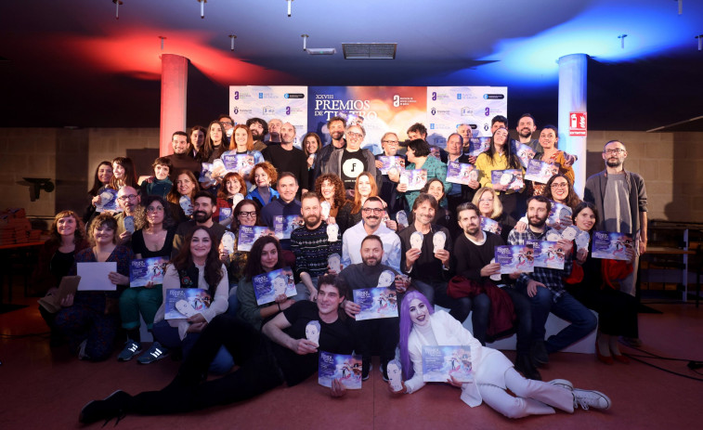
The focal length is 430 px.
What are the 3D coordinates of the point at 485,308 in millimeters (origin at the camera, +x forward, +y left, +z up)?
(3557, -1105, -775)

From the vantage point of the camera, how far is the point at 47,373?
344 centimetres

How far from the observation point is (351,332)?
3.25 meters

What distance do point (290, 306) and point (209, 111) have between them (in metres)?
7.58

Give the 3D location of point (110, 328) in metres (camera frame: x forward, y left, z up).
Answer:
(3.82, 2.13, -1.00)

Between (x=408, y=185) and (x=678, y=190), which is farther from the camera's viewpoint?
(x=678, y=190)

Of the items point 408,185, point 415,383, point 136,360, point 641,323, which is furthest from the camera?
point 641,323

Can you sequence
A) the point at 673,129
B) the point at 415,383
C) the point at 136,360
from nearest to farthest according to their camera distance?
1. the point at 415,383
2. the point at 136,360
3. the point at 673,129

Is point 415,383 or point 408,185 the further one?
point 408,185

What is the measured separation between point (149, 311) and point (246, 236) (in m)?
1.10

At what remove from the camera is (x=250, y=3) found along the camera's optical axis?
4426 mm

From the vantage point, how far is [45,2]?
4414mm

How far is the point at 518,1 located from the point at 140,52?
4.83m

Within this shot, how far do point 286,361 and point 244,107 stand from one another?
430 cm

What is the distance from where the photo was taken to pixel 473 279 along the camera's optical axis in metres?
3.67

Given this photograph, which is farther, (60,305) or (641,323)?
(641,323)

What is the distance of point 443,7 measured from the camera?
176 inches

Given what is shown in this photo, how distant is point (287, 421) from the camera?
2.70 m

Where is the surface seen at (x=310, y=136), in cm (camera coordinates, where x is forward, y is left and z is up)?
(538, 51, 99)

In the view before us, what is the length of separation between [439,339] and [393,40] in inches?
152

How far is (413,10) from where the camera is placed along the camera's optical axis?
4.55m

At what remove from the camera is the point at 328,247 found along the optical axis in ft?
12.6

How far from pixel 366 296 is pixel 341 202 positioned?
132 cm
